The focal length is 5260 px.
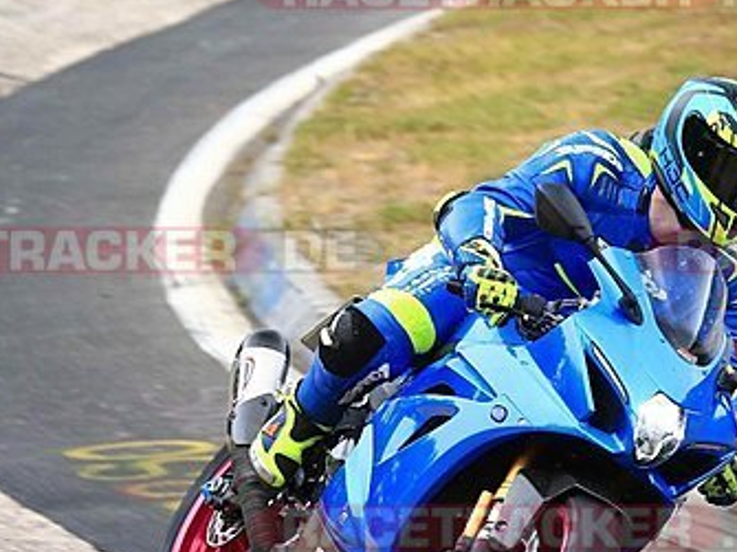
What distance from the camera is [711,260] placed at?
46.7 ft

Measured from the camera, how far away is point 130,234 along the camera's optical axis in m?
27.3

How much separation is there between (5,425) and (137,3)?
16.2 m

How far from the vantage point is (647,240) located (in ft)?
47.8

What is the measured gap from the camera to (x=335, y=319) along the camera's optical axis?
1493 centimetres

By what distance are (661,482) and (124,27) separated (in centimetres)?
2283

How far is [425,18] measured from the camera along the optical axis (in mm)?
37111

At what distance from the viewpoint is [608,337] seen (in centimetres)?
1371

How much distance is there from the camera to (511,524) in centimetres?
1353

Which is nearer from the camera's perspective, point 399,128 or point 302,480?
point 302,480

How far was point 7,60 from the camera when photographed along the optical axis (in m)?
34.4

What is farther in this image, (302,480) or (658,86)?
(658,86)

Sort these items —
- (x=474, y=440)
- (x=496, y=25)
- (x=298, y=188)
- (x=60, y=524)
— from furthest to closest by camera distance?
(x=496, y=25)
(x=298, y=188)
(x=60, y=524)
(x=474, y=440)

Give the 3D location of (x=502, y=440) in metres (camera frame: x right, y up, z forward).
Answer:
(0.36, -0.44, 13.92)

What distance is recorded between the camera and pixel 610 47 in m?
34.6

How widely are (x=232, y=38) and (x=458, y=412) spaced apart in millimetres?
22113

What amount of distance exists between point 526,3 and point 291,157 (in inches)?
300

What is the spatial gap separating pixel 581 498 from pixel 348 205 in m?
14.4

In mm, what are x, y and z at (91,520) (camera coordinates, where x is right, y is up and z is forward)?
(-1005, -886, 19131)

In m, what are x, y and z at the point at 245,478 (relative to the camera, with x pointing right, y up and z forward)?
(-0.36, -0.60, 15.61)

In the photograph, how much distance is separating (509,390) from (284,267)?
39.0ft

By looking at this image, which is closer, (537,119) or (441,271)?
(441,271)

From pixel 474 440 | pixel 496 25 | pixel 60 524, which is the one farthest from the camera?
pixel 496 25
